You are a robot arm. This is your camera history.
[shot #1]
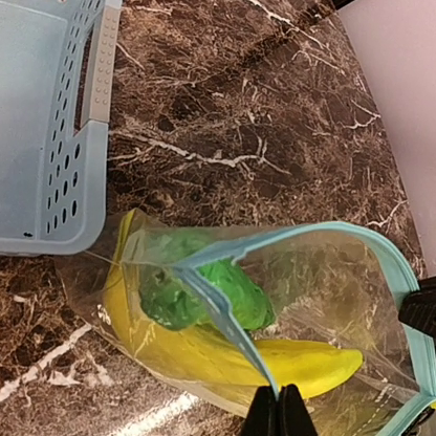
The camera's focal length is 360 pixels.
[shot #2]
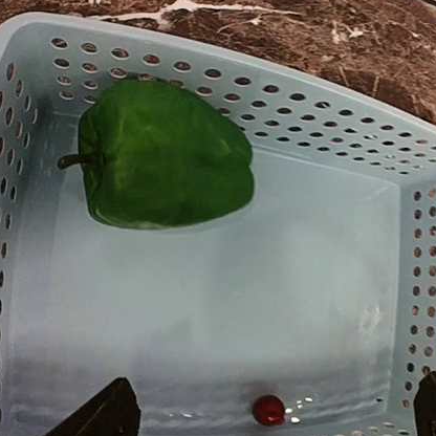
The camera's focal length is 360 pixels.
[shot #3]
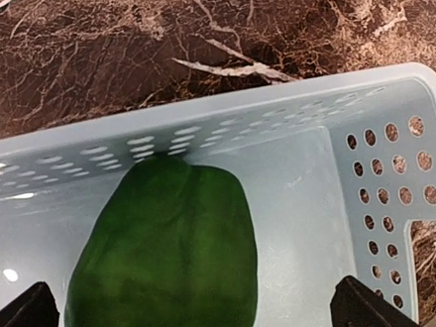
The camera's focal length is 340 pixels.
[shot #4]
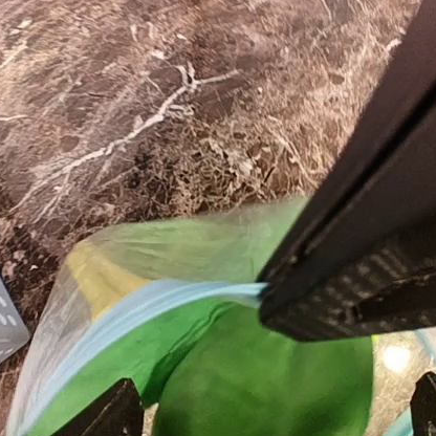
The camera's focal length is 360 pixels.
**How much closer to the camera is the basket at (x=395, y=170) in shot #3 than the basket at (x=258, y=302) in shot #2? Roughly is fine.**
9cm.

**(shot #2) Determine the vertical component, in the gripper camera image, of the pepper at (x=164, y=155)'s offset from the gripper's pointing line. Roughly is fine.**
Up by 5cm.

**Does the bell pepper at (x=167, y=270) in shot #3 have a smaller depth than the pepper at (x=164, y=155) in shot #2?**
Yes.

